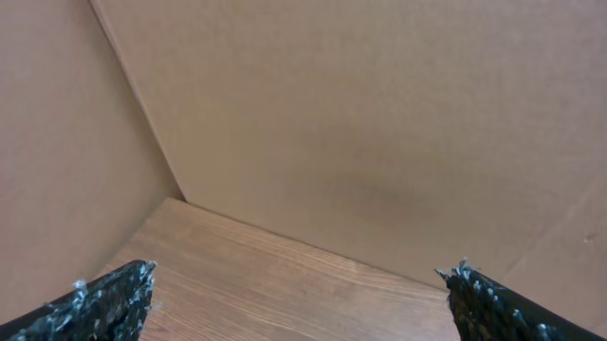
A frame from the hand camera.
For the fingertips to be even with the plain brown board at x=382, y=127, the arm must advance 0.31 m.
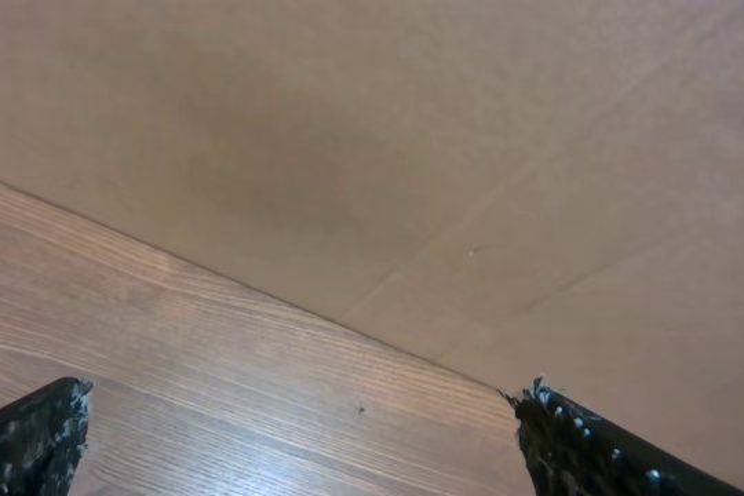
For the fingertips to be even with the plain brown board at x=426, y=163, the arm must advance 0.28 m.
